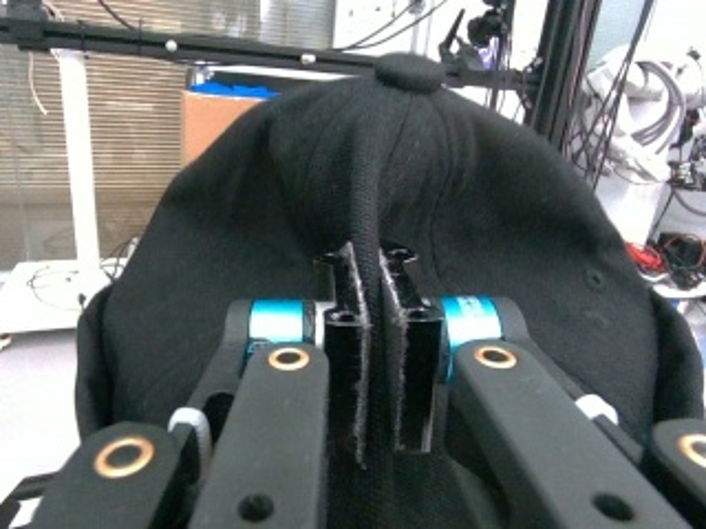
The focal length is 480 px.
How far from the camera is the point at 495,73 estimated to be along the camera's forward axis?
3.529 feet

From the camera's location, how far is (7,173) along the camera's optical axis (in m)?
1.88

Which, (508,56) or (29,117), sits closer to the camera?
(508,56)

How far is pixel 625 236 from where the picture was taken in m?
2.84

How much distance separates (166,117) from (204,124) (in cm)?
74.3

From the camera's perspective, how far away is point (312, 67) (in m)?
0.90

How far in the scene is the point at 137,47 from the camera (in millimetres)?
772

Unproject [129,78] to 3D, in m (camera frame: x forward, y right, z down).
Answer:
(2.011, -0.981, -0.817)

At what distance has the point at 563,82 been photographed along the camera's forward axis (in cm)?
112.4

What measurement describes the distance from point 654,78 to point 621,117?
335mm

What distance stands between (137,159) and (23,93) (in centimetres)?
51.6

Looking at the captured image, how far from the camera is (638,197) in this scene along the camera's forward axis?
2732mm

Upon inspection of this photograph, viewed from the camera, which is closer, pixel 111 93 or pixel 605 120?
pixel 111 93

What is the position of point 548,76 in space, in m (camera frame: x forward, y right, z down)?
(1.123, 0.438, -0.427)

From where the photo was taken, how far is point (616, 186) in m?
2.73

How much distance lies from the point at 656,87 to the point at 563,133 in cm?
179.0

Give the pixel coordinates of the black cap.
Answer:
(462,208)

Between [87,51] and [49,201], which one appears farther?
[49,201]
